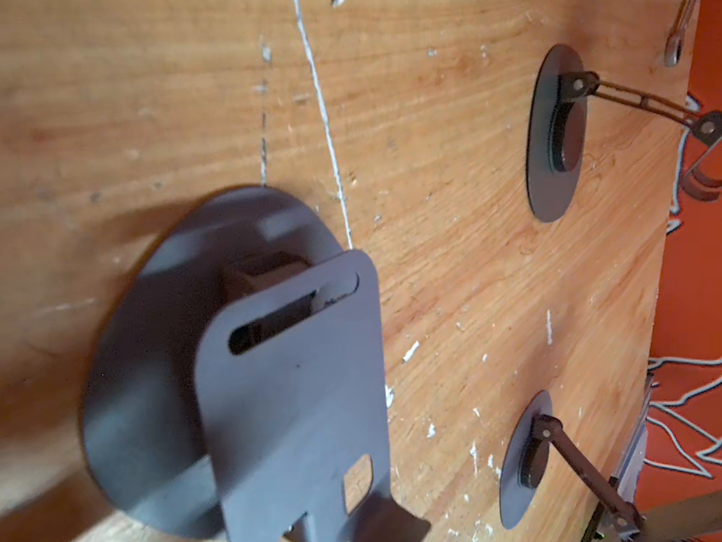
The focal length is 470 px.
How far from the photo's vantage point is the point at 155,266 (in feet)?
0.311

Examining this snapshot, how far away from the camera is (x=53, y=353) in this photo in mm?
82

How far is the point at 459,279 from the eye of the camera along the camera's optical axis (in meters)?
0.201

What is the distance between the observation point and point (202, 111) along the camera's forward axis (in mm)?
101

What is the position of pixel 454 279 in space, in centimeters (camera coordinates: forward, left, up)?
(19.8, -3.8, -0.4)

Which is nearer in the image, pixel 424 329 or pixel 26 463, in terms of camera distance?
pixel 26 463

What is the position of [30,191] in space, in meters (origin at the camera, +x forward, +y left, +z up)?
(0.077, 0.056, 0.012)

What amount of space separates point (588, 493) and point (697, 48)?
0.496 m

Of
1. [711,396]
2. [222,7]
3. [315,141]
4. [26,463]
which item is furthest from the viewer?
[711,396]

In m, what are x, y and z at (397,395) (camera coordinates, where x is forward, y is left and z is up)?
(0.175, -0.014, -0.045)

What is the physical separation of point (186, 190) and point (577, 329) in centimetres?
32.4

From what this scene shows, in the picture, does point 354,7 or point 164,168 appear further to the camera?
point 354,7

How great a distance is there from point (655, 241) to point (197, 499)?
57.2 centimetres

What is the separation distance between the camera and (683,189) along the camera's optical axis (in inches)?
25.38

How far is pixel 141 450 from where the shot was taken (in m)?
0.096

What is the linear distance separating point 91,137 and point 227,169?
0.096ft

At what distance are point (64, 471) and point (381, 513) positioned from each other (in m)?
0.087

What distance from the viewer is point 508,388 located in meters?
0.264

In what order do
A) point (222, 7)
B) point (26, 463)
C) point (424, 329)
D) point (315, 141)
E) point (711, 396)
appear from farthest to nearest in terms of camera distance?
point (711, 396) → point (424, 329) → point (315, 141) → point (222, 7) → point (26, 463)

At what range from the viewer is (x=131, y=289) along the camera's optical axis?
3.61 inches

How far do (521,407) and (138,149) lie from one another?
0.859ft

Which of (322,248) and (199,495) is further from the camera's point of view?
(322,248)

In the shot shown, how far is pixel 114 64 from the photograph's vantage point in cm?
8.6
